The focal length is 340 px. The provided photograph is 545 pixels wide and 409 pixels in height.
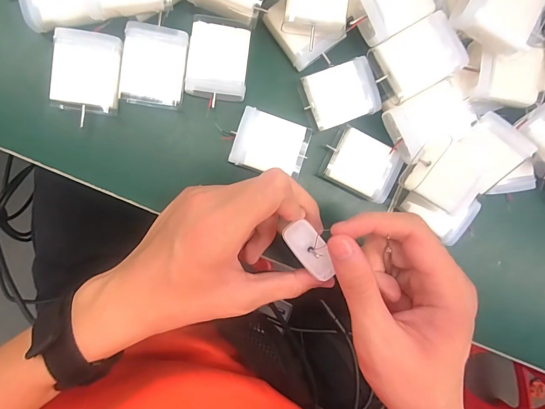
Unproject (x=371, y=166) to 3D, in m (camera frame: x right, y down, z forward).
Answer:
(0.071, -0.028, 0.250)

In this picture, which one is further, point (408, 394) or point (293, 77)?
point (293, 77)

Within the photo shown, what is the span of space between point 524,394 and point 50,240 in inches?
51.81

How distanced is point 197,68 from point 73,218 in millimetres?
247

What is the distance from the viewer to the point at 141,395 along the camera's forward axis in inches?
9.68

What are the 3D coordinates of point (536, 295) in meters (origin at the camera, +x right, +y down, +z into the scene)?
(0.226, 0.078, 0.309)

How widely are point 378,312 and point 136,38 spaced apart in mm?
228

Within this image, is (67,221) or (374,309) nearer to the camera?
(374,309)

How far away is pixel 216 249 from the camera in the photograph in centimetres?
18.1

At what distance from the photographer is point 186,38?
0.737 ft

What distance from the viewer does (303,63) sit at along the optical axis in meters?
0.239

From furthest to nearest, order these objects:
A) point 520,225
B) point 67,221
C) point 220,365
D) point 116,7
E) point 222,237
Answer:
1. point 67,221
2. point 220,365
3. point 520,225
4. point 116,7
5. point 222,237

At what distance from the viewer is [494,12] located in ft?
0.711

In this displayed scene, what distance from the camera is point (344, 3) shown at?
0.721 ft

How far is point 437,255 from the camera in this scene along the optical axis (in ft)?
0.642

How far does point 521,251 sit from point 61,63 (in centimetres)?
38.7

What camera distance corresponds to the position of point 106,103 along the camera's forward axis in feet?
0.726

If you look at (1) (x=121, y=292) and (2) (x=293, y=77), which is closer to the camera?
(1) (x=121, y=292)

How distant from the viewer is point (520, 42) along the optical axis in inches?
8.76

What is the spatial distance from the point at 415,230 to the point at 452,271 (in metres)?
0.029

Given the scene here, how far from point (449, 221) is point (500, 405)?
1236 mm

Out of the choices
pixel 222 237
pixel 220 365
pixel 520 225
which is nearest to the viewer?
pixel 222 237

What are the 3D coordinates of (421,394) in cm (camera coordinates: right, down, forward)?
(8.2, 10.5, 19.8)
